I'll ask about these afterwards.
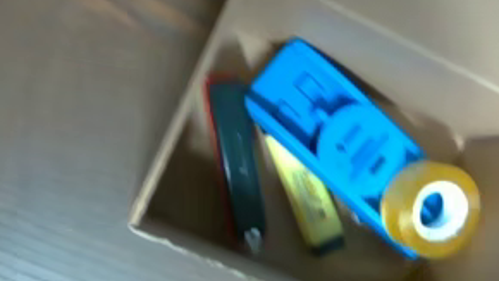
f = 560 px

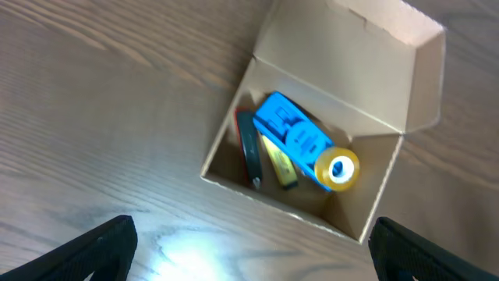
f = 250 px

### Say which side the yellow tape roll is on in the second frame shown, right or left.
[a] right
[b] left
[a]

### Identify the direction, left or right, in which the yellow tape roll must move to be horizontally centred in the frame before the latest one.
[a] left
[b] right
[a]

